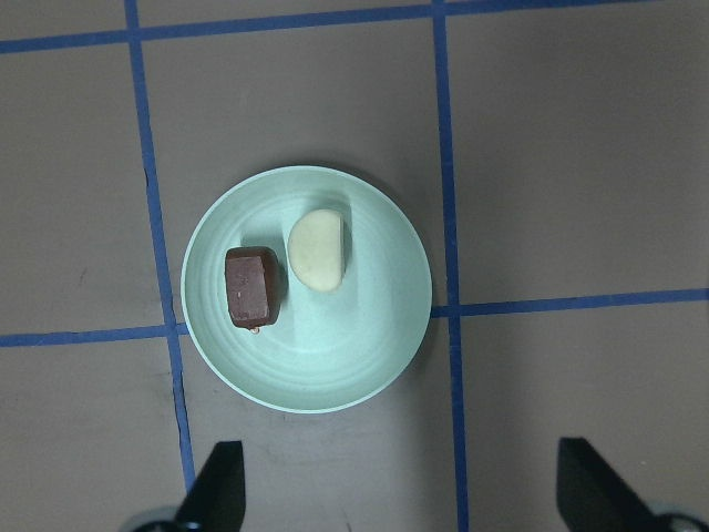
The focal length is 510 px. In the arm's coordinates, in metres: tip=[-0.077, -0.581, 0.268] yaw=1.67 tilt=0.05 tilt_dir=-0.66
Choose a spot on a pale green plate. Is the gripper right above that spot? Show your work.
Pale green plate: at (336, 348)
Spot straight below the gripper: (383, 290)
Offset right in the picture ~ -0.040 m
Offset up in the picture ~ -0.050 m
Picture right, in the arm's axes = (cos(yaw), sin(yaw)) = (cos(1.67), sin(1.67)) = (-0.099, 0.995)
Picture up, in the arm's axes = (-sin(yaw), cos(yaw)) = (-0.995, -0.099)
Move = offset right * picture right + offset up * picture up = -0.040 * (-0.099, 0.995) + (-0.050) * (-0.995, -0.099) = (0.054, -0.035) m
Target = tip + move = (-0.077, -0.581) + (0.054, -0.035) = (-0.023, -0.616) m
Distance to move = sqrt(0.054**2 + (-0.035)**2) = 0.064 m
Lined up (within 0.02 m)? 0.064 >= 0.02, so no
